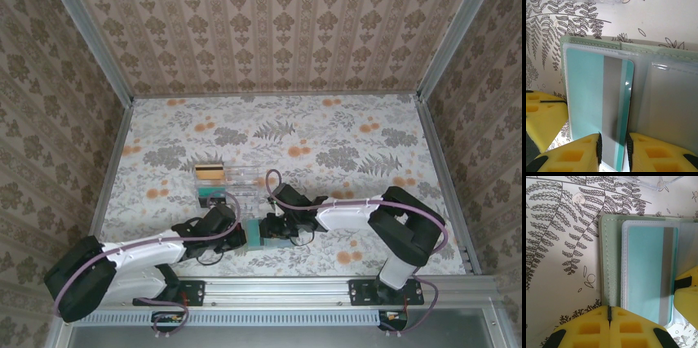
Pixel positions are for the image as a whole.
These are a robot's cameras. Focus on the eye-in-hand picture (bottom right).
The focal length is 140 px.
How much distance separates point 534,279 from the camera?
0.070m

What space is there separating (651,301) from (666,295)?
0.061 ft

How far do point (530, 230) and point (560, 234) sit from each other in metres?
0.014

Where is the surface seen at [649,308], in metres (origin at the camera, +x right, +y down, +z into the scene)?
(0.029, 0.036, 0.111)

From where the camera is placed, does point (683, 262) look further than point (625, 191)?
Yes

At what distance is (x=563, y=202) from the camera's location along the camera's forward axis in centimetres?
7.2

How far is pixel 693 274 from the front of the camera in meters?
0.122

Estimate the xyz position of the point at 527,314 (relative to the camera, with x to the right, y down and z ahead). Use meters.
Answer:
(-0.044, 0.027, 0.070)

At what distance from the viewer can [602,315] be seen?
76mm

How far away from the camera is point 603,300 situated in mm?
93

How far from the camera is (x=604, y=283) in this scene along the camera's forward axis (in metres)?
0.091

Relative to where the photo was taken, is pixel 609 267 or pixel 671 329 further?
pixel 671 329

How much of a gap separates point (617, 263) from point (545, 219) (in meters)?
0.050

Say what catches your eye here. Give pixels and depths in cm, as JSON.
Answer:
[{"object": "card holder", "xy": [611, 266], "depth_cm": 9.1}, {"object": "worktop", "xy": [545, 283], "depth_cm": 7.3}]

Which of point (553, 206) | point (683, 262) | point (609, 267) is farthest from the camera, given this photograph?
point (683, 262)

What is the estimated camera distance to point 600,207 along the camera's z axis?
0.084 metres

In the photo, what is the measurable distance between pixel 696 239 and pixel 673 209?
0.042 metres

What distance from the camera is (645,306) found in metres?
0.109
